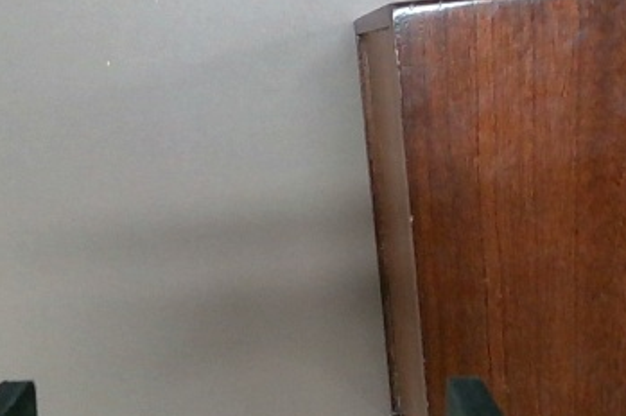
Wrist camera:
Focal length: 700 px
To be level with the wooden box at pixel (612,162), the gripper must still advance eight inches.
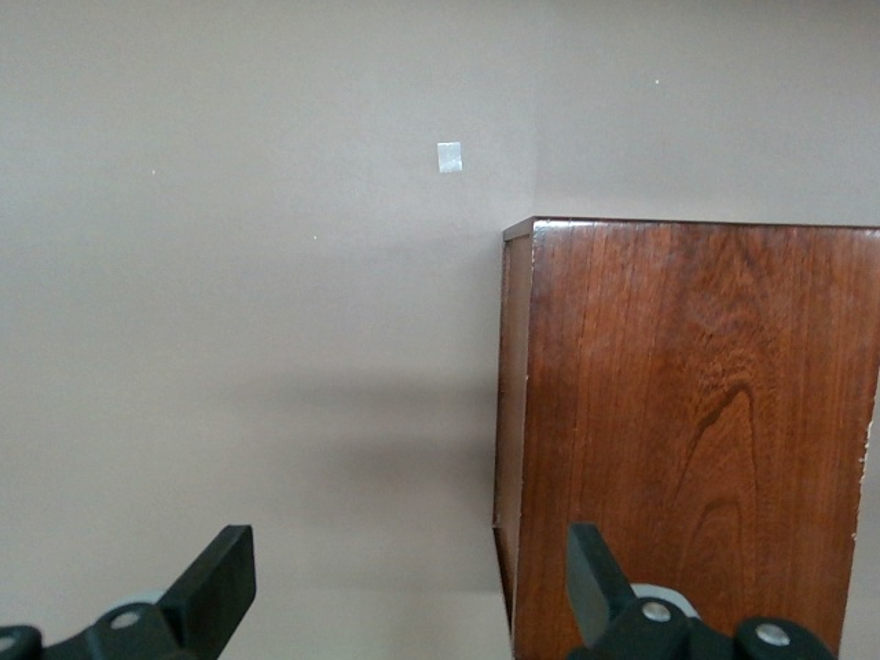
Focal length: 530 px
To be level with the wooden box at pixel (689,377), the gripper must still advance nine inches.
